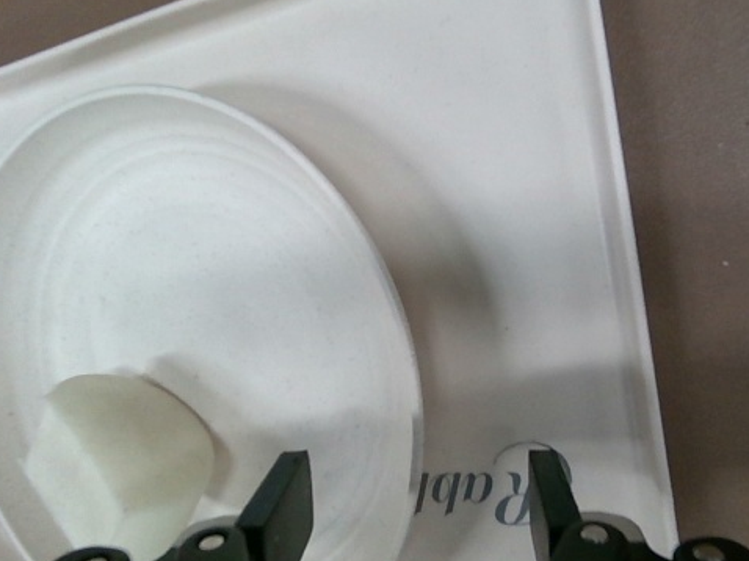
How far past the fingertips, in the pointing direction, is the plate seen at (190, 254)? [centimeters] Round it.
7 centimeters along the approach axis.

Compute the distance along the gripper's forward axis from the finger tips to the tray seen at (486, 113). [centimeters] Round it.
3 centimeters in the pointing direction.

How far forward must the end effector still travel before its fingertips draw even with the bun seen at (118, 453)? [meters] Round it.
0.03 meters in the pointing direction.

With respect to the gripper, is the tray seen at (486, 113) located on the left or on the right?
Right, no doubt.

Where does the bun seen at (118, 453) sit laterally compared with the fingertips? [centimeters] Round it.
10 centimeters left to line up with the bun seen at (118, 453).

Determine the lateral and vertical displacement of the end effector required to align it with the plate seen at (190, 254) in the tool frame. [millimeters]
In the gripper's own frame, pointing the fingers straight at the plate seen at (190, 254) calls for a shift of 89 millimeters left and 53 millimeters up.

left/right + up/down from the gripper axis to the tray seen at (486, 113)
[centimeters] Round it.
To center the tray seen at (486, 113) on the tool axis, the gripper moves 2 centimeters right and 10 centimeters up.

